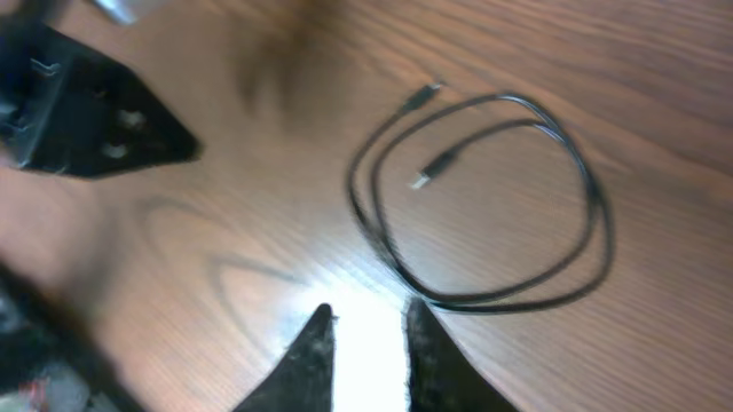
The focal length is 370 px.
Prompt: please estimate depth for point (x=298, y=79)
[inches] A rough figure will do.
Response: 13

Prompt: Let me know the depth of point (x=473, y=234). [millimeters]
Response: 268

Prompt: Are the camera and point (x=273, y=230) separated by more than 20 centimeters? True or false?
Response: true

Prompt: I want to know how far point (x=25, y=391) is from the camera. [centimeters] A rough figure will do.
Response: 37

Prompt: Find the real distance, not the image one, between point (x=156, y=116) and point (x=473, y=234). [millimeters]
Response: 221

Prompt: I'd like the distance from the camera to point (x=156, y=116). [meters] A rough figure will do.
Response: 0.22

